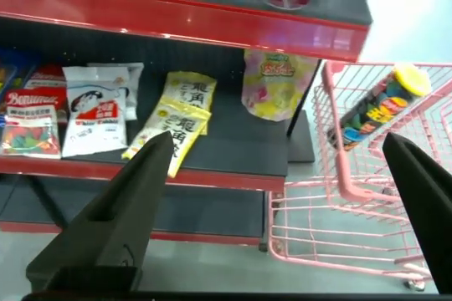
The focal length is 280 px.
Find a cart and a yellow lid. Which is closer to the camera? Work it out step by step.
Cart: at (352, 235), depth: about 114.1 cm
Yellow lid: at (412, 76), depth: about 44.4 cm
Compare the depths: 44.4 < 114.1
Closer to the camera: yellow lid
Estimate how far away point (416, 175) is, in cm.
9.9
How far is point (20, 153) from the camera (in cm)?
59.1
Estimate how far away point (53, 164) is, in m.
0.60
